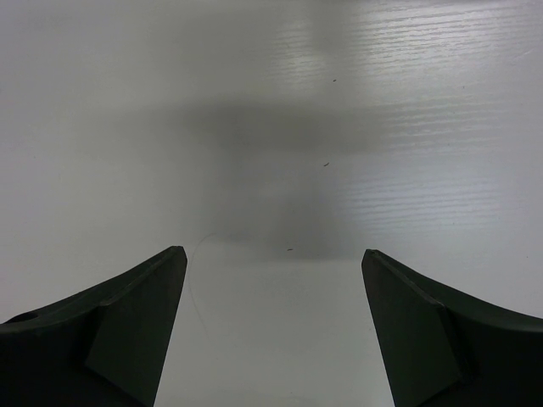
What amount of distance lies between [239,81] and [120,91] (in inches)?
2.97

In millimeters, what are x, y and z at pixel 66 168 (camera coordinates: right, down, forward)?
(-148, -28, 231)

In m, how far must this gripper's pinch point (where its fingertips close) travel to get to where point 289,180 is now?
0.074

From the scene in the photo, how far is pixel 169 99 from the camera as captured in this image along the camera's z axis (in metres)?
0.200

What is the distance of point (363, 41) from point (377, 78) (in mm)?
20

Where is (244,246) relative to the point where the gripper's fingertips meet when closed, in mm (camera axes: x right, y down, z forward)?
(-21, 6, 89)

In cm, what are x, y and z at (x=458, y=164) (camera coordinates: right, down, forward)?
(10.5, -2.5, 19.2)

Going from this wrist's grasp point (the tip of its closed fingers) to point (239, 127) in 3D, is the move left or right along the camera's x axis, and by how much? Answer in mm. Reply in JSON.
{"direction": "left", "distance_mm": 20}

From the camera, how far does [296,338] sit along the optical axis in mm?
271

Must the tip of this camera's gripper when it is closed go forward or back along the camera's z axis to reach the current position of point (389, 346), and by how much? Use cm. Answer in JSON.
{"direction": "back", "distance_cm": 3.3}

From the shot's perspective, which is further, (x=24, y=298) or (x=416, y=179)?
(x=24, y=298)

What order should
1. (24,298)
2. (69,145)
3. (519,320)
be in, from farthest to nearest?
(24,298), (69,145), (519,320)

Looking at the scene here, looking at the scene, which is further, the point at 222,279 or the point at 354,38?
the point at 222,279

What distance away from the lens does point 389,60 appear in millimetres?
174

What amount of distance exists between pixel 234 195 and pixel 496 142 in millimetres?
157

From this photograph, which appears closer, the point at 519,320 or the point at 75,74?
the point at 519,320

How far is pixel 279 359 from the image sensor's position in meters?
0.284

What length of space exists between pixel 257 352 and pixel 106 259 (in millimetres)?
146

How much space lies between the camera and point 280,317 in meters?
0.263

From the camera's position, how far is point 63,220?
25.2 centimetres

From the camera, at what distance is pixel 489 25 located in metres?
0.161

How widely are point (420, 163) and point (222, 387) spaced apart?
0.265 metres

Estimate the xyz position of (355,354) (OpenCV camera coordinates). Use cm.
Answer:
(6.3, 11.9, 26.9)

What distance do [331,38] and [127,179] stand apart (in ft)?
0.517

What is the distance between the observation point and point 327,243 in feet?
0.747

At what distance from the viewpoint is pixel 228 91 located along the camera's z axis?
0.192m

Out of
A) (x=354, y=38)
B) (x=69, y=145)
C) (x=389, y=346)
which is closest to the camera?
(x=389, y=346)
